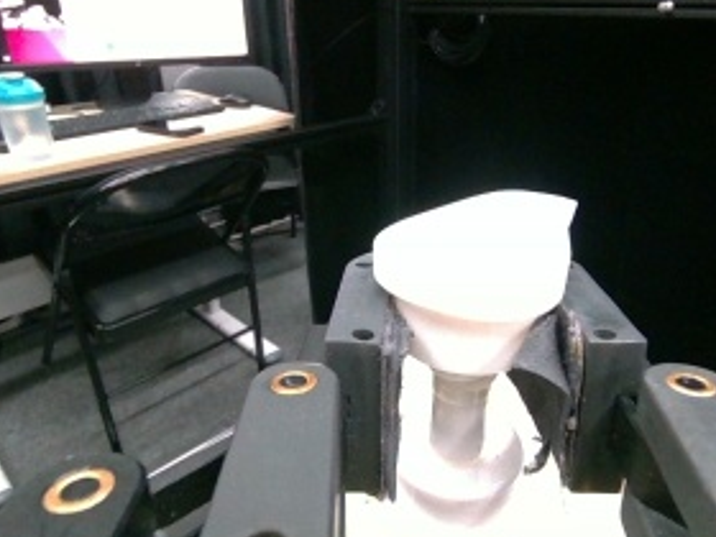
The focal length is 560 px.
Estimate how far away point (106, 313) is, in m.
1.194
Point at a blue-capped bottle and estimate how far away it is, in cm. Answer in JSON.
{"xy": [14, 95], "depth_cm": 102.0}
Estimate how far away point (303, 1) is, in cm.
123.3
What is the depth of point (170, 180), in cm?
110.7
